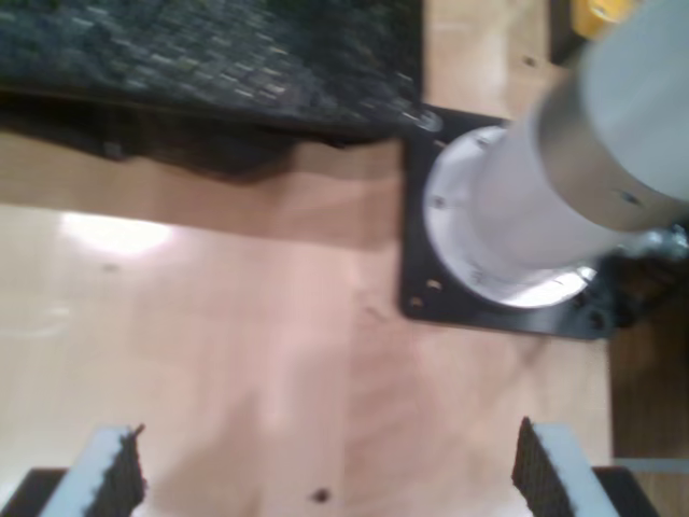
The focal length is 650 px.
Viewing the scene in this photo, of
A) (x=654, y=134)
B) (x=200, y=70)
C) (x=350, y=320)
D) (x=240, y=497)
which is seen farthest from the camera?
(x=350, y=320)

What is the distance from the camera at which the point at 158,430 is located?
350 mm

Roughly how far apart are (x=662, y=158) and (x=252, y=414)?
24.0cm

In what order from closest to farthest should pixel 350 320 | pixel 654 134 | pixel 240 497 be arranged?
pixel 654 134 → pixel 240 497 → pixel 350 320

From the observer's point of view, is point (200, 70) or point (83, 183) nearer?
point (200, 70)

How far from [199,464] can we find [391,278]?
15.4 cm

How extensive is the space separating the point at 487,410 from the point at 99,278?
0.238 m

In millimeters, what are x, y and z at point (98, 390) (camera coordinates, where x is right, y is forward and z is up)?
(-130, 348, -67)

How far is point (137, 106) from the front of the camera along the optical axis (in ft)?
1.023

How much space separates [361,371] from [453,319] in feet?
0.218

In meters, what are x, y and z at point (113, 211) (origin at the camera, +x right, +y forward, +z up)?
(-0.131, 0.374, 0.029)

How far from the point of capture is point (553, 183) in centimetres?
29.0

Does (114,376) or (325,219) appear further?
(325,219)

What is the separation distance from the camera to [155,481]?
0.342 m

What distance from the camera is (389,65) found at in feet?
1.098

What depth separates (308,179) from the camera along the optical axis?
0.408 meters

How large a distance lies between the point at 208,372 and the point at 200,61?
164mm

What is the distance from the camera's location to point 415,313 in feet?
1.308

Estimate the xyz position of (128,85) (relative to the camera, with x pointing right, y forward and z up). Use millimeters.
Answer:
(-100, 304, 82)

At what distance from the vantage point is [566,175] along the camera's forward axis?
0.922ft

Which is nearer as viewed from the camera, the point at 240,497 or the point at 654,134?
the point at 654,134

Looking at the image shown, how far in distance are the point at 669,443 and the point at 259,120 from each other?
3.712 feet

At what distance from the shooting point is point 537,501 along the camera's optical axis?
115 mm
